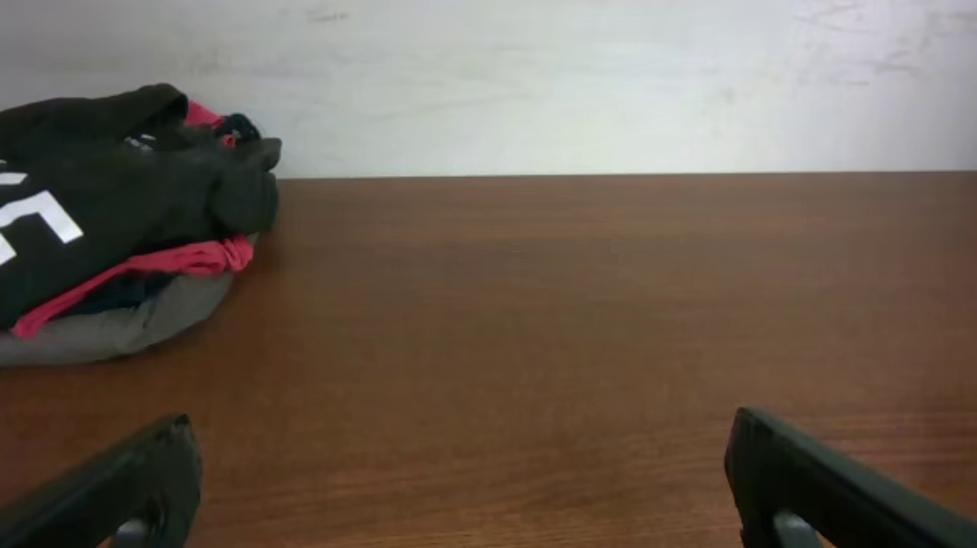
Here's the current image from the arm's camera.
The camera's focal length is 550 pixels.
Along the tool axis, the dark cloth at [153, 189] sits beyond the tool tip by 10.3 inches.
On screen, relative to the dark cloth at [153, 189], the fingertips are lower.
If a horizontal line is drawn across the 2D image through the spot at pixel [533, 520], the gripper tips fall above it.
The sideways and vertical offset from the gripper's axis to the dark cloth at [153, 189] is 8.0 inches left and 1.9 inches down.
